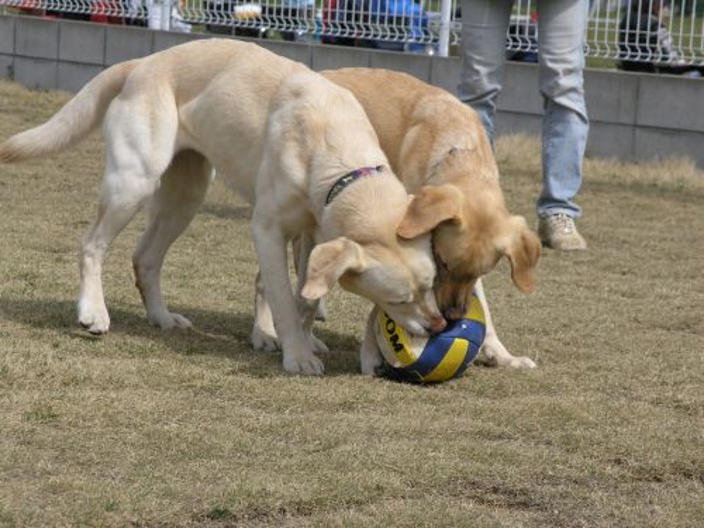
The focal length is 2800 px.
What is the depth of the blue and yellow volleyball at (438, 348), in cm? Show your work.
Edges: (377, 336), (485, 336)
Real span ≈ 36.3 cm
Apparent span = 485 − 377 = 108 px
Distance = focal length × real span / apparent span = 2800 × 36.3 / 108 = 941.1 cm
